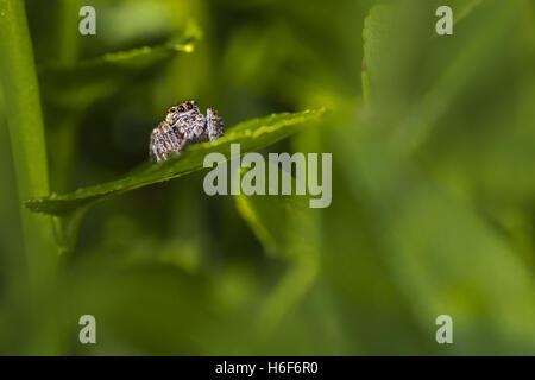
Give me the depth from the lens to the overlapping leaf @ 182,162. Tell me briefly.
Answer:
Around 8.8cm.
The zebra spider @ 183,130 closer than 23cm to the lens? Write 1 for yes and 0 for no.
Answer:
1
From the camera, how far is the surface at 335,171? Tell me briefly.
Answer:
I'd say 10.6cm.
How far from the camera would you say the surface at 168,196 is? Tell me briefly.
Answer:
I'd say 11.9cm.
